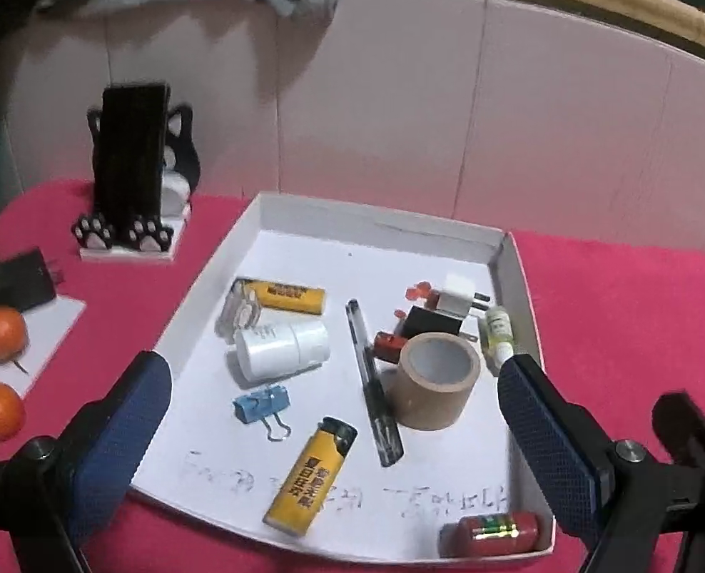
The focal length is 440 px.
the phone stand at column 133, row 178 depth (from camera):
0.37m
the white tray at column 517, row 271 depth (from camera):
0.36m
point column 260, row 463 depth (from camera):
0.25m
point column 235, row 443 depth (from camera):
0.26m
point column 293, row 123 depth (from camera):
0.42m
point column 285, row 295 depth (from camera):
0.35m
